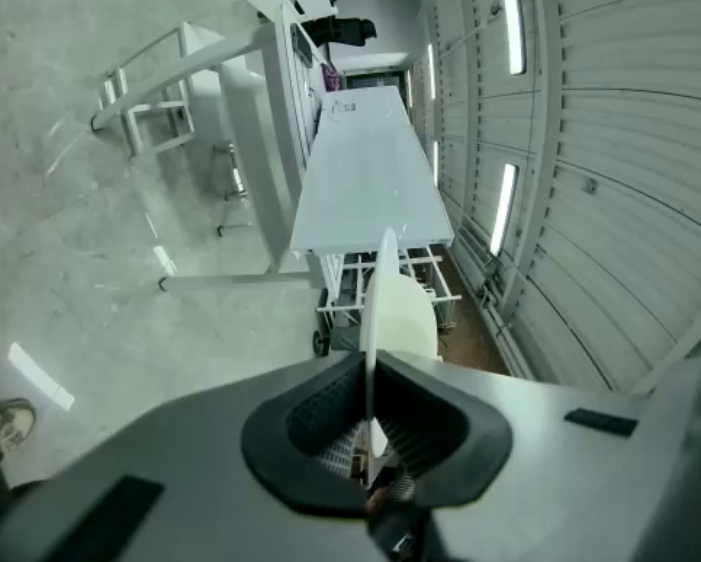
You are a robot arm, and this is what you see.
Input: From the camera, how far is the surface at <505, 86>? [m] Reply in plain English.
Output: Its depth is about 1.82 meters.
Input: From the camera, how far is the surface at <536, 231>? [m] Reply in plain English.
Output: Its depth is about 2.05 meters.
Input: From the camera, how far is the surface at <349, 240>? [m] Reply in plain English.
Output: Its depth is about 0.31 meters.
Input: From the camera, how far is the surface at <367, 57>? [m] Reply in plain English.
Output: Its depth is about 3.56 meters.
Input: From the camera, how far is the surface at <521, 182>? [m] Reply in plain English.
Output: Its depth is about 2.21 meters.
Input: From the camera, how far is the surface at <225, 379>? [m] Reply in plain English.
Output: Its depth is about 1.22 meters.
